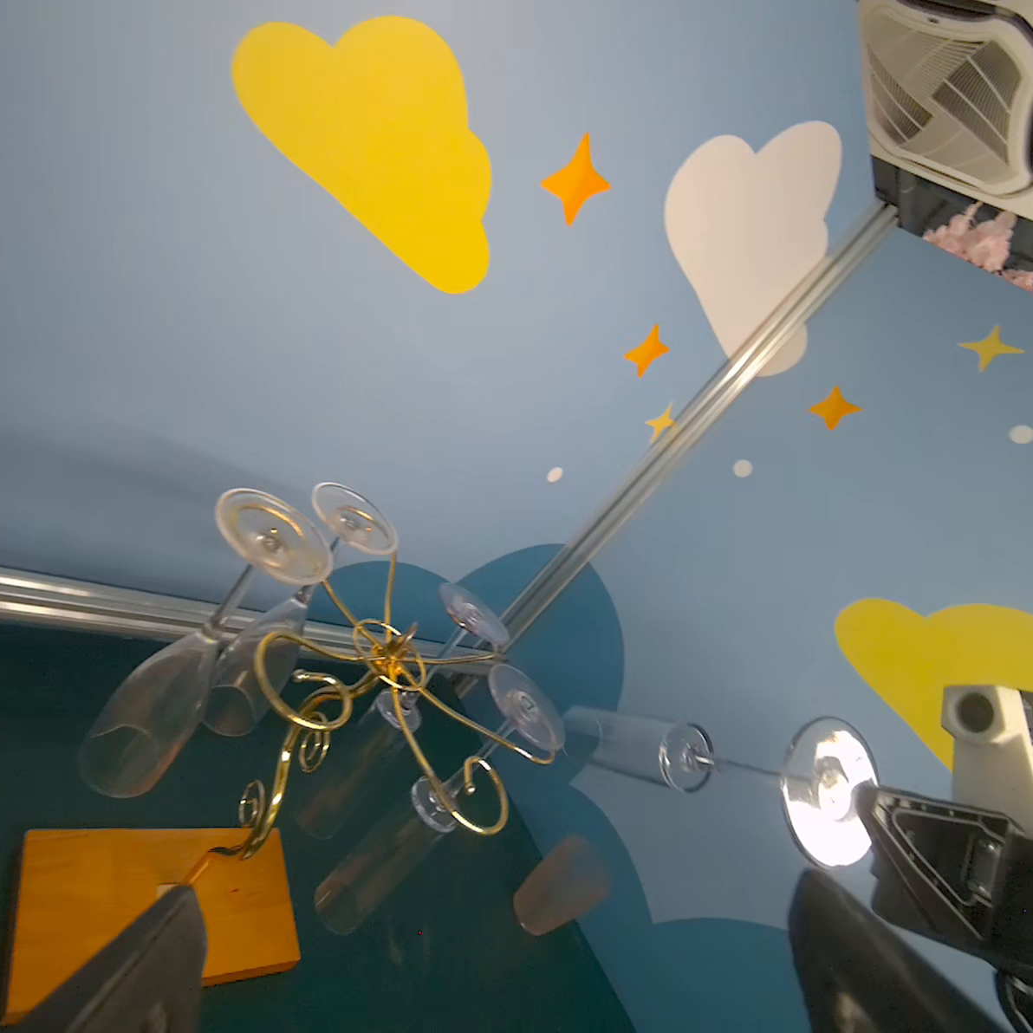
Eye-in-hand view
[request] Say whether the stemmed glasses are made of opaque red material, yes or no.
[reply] No, they're clear.
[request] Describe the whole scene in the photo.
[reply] A gold-coloured rack with curling arms holds several clear stemmed glasses upside down, and a robot gripper at the right is by the base of another stemmed glass. The rack stands near an orange-brown wooden board on a dark green surface. The blue walls around it are decorated with yellow and white clouds and small stars.
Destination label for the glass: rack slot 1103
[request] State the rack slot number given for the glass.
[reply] 1103
[request] From the image, estimate how long the object near column 560, row 886 really is. Tell me briefly.
[reply] 130 mm end to end.
